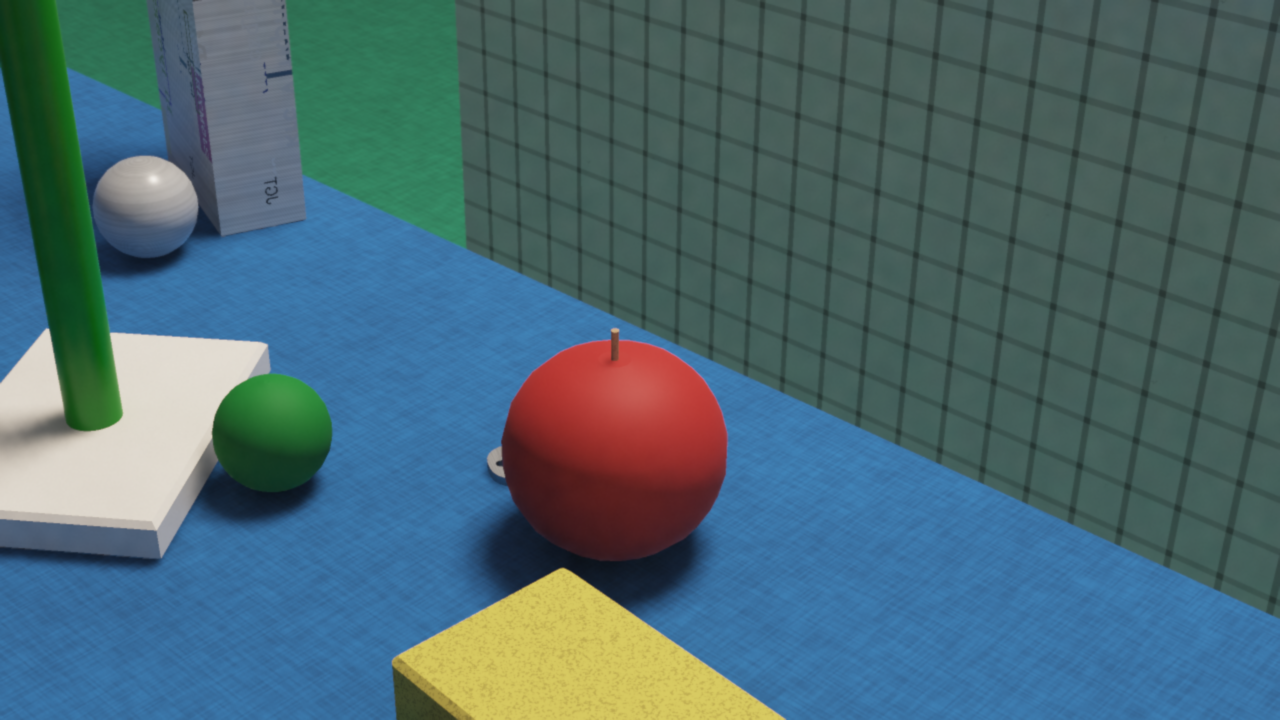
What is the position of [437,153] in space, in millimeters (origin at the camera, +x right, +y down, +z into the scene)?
(-291, -297, 2515)

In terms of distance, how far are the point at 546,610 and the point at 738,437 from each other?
0.159 m

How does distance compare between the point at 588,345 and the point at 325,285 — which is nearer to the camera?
the point at 588,345

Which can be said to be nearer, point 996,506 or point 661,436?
point 661,436

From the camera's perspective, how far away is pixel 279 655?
0.521 meters

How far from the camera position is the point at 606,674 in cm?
46.3

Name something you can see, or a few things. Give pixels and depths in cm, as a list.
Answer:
- ball (145, 206): 71.8 cm

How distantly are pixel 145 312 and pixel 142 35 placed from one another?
2.373m

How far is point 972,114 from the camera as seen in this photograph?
92.8cm

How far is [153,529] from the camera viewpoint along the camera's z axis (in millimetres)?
553

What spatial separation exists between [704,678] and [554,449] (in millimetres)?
97

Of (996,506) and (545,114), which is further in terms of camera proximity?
(545,114)

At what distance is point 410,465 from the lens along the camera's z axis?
609mm

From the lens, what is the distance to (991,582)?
1.820 ft

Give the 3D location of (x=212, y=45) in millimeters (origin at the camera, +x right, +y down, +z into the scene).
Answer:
(-176, -130, 721)

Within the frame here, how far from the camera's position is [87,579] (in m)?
0.552

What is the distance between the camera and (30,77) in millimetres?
535
